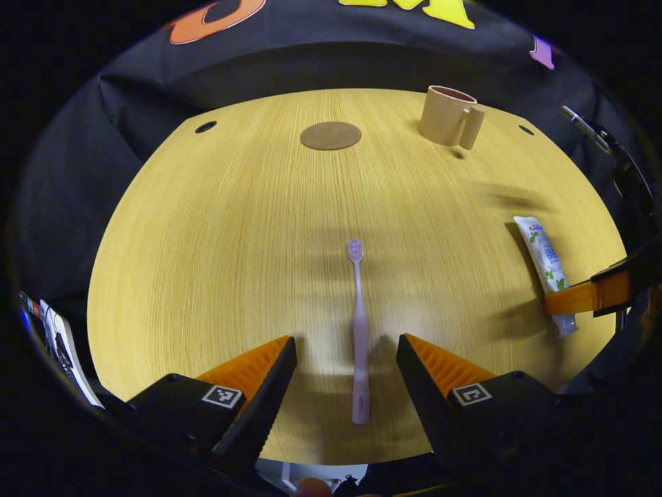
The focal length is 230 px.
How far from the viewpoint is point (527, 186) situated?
237mm

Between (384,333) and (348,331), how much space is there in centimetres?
2.9

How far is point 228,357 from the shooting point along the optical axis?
0.510 feet

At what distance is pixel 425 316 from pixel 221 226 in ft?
0.751

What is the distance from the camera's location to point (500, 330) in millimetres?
148

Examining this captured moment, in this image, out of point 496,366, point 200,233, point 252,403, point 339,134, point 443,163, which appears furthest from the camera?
point 339,134

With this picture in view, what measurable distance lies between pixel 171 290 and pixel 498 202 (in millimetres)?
410

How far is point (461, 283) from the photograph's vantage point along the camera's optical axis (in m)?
0.176

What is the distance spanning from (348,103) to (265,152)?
260mm

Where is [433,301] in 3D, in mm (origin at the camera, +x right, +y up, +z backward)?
(87, -52, -170)

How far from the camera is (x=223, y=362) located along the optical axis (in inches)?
6.04

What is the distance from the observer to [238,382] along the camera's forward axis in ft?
0.276

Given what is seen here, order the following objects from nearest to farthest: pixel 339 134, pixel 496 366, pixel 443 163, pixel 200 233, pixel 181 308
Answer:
pixel 496 366, pixel 181 308, pixel 200 233, pixel 443 163, pixel 339 134

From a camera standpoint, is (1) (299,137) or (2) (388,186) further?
(1) (299,137)

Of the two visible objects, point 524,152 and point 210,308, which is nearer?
point 210,308

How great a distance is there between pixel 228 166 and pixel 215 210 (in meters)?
0.097

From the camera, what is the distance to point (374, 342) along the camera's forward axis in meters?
0.158

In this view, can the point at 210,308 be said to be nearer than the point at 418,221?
Yes

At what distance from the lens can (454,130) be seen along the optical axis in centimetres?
25.3

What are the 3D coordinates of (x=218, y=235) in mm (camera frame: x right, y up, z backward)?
(-124, 17, -220)

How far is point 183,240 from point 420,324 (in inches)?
10.60

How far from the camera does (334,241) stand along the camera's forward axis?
206 mm

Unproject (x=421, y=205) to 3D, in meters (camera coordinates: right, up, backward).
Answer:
(0.098, 0.054, -0.223)
